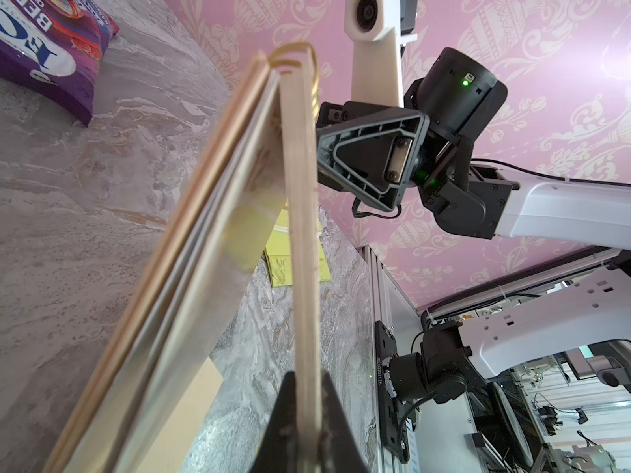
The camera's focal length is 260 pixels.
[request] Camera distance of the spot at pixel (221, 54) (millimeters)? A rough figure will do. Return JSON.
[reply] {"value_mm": 503}
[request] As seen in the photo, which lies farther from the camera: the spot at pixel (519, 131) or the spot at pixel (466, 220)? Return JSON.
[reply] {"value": "spot at pixel (519, 131)"}
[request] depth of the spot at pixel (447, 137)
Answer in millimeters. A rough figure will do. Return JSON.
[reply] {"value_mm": 245}
